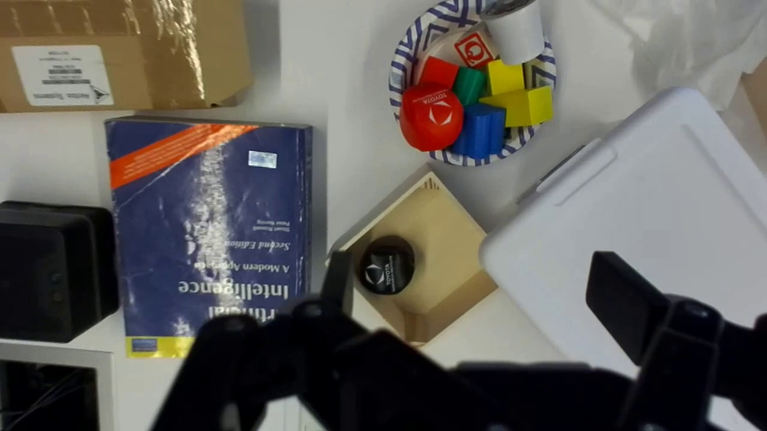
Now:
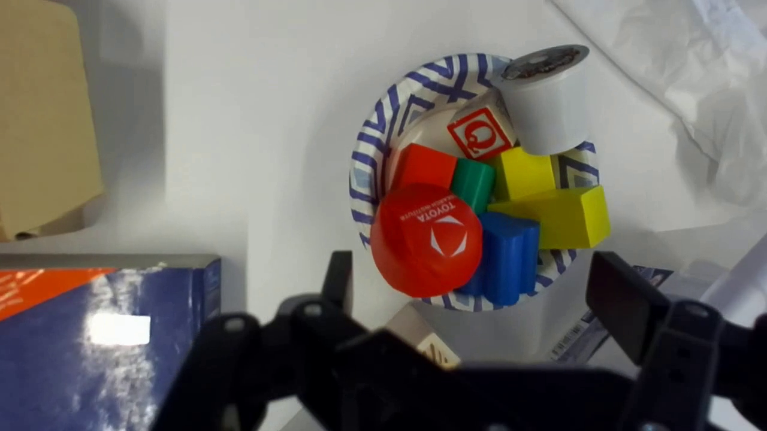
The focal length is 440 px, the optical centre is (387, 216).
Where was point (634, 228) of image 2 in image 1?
[591, 120]
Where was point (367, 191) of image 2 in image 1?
[399, 87]
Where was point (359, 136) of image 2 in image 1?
[396, 51]
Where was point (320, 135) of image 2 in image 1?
[372, 49]
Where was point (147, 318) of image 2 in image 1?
[275, 155]
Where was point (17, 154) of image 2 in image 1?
[212, 60]
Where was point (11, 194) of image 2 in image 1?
[209, 82]
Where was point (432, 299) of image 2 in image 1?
[436, 155]
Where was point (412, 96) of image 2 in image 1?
[431, 24]
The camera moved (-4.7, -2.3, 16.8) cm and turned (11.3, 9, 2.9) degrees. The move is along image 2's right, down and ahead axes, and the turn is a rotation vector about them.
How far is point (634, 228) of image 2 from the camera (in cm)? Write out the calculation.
Match in image 1: (591, 120)
Lens distortion: small
With the camera's turn undone = (591, 120) rotated by (-11.3, -9, -2.9) degrees = (506, 204)
Disparity in x = 506 - 634 = -128 px
Pixels from centre = 506 - 387 = 119 px
Depth = (focal length * move right - pixels from centre * move ahead) / disparity = (440 * (-4.7) - 119 * 16.8) / (-128) = (-2068 - 1999.2) / (-128) = -4067.2 / (-128) = 31.8 cm
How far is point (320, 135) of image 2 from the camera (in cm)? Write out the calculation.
Match in image 1: (372, 49)
Lens distortion: small
With the camera's turn undone = (372, 49) rotated by (-11.3, -9, -2.9) degrees = (298, 143)
Disparity in x = 298 - 320 = -22 px
Pixels from centre = 298 - 387 = -89 px
Depth = (focal length * move right - pixels from centre * move ahead) / disparity = (440 * (-4.7) - (-89) * 16.8) / (-22) = (-2068 - (-1495.2)) / (-22) = -572.8 / (-22) = 26.0 cm
